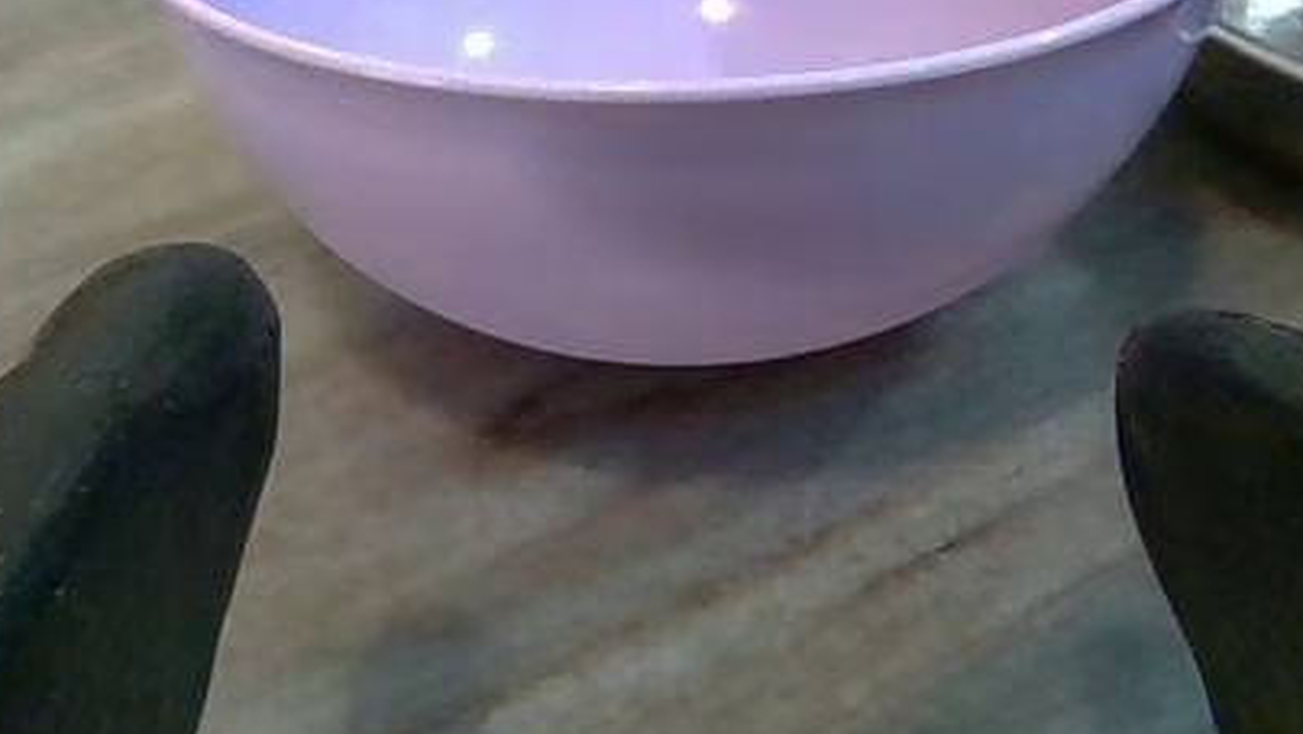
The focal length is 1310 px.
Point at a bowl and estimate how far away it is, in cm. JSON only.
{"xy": [696, 33], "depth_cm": 22.7}
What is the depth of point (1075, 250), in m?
0.199
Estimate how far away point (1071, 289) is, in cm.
19.2
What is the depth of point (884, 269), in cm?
13.8
